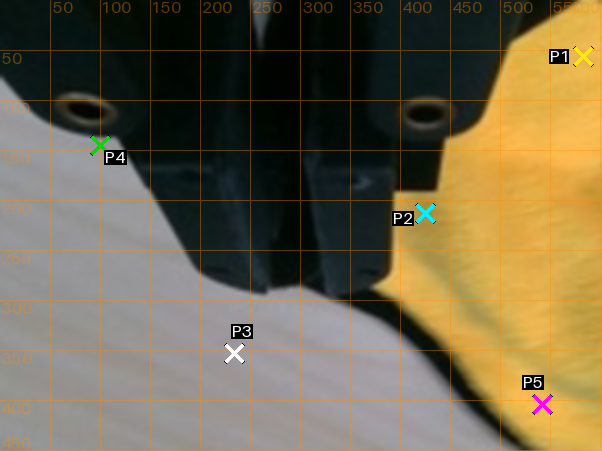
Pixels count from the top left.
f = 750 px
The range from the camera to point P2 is 0.194 meters.
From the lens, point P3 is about 0.248 meters away.
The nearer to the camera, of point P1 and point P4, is point P1.
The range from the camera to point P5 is 0.229 meters.
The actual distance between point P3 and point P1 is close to 0.141 meters.
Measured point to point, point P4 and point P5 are 0.154 meters apart.
